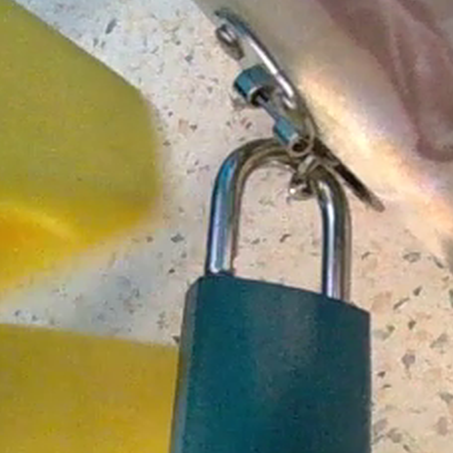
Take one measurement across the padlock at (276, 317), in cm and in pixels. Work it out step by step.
Physical size ≈ 2.3 cm
Edge pixels: (184, 311), (369, 325)
Size in the image = √((369 - 184)² + (325 - 311)²) = 186 px
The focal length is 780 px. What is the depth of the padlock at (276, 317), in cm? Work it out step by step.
Distance from the camera = focal length · physical size / size in the image = 780 · 2.3 / 186 = 9.6 cm
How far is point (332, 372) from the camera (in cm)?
9.2
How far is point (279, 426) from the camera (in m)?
0.087
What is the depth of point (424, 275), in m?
0.157
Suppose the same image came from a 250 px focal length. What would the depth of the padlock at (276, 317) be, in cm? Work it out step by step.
Distance from the camera = focal length · physical size / size in the image = 250 · 2.3 / 186 = 3.1 cm
